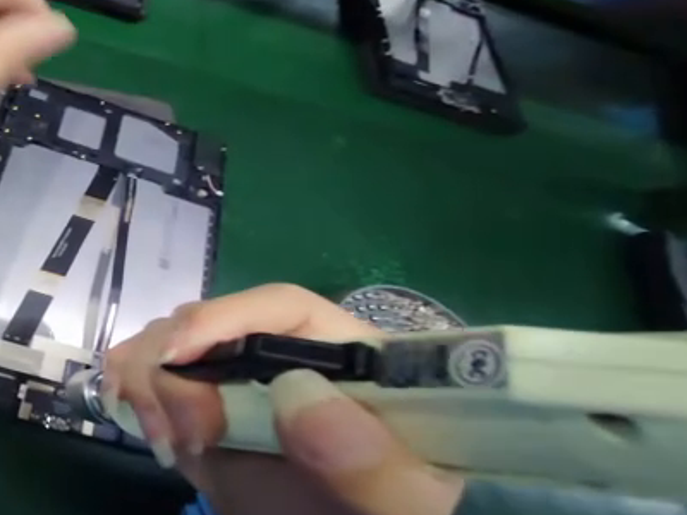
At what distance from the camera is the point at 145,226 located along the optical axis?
32.6 centimetres

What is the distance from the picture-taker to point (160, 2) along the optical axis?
1.404ft

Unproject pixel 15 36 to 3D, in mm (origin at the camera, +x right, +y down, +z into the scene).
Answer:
(-75, -87, 148)

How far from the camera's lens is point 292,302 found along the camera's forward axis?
18.0 centimetres

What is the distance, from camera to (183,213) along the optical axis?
350mm

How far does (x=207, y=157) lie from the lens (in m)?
0.377

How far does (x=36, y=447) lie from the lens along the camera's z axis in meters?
0.255

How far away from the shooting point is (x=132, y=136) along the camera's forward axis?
0.341 m

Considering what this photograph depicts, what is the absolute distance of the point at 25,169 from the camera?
27.5 cm

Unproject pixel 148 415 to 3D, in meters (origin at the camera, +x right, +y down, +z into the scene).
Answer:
(-0.045, 0.064, 0.180)

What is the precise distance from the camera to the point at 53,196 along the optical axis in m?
0.284
